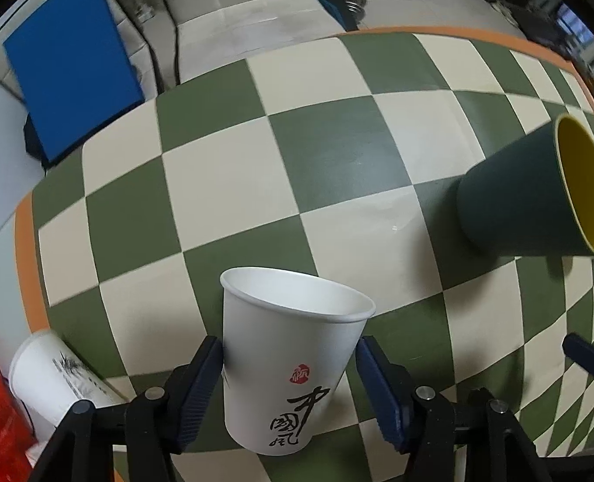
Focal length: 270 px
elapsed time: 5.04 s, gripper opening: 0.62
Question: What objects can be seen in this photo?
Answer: Paper cups, a gripper, a table, a blue panel

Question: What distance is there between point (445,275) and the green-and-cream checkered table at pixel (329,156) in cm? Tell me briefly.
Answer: Somewhere around 11.2 cm.

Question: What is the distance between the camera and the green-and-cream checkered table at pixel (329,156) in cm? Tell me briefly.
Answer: 17.1 cm from the camera.

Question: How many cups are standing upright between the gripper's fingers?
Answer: One

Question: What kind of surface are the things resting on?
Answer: They are on a table with a checkered pattern.

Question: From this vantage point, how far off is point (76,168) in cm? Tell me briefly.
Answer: Around 17.5 cm.

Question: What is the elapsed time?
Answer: 5.04 s

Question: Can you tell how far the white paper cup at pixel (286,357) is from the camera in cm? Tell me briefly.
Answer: Somewhere near 9.2 cm.

